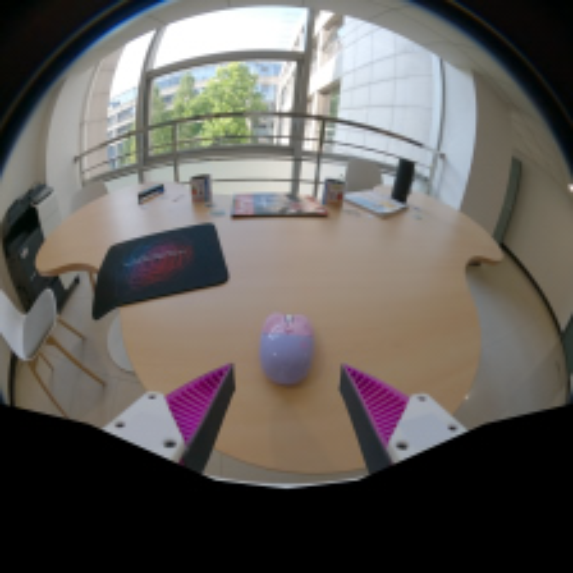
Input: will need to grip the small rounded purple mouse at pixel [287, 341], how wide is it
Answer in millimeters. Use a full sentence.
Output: The width across the small rounded purple mouse at pixel [287, 341] works out to 60 mm.
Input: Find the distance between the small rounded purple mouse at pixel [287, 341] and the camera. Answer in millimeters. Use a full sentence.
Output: The range from the camera to the small rounded purple mouse at pixel [287, 341] is 252 mm.
